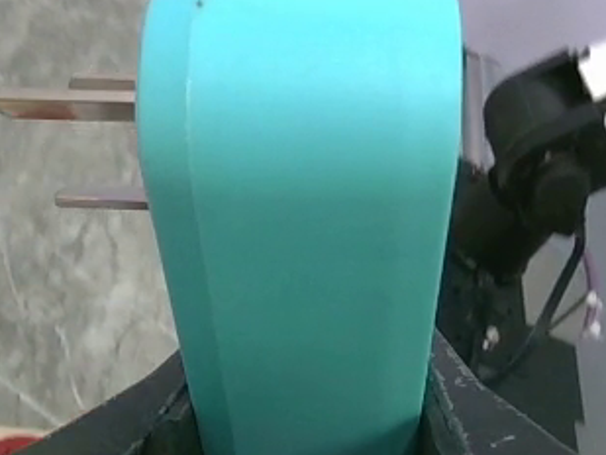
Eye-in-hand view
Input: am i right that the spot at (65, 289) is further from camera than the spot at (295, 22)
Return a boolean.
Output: true
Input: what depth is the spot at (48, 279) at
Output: approx. 39.9 cm
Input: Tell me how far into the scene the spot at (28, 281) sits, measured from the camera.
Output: approx. 39.4 cm
